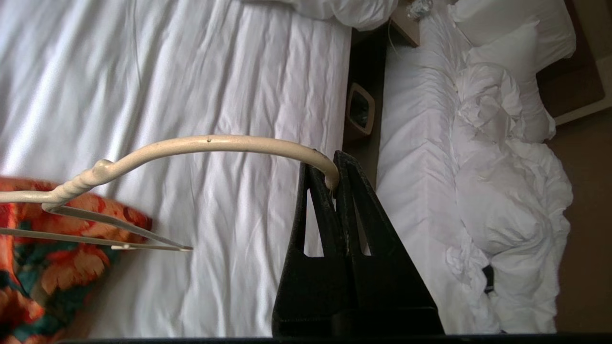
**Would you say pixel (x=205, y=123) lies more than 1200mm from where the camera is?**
No

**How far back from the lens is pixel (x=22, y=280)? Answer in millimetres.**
Around 330mm

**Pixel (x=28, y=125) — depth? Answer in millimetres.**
Around 393mm

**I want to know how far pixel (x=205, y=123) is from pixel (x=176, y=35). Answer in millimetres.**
Around 166mm

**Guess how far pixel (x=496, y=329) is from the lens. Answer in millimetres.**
Around 1015mm

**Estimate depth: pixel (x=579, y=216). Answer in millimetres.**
Around 1997mm

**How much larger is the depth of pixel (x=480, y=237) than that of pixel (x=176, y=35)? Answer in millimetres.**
Around 486mm

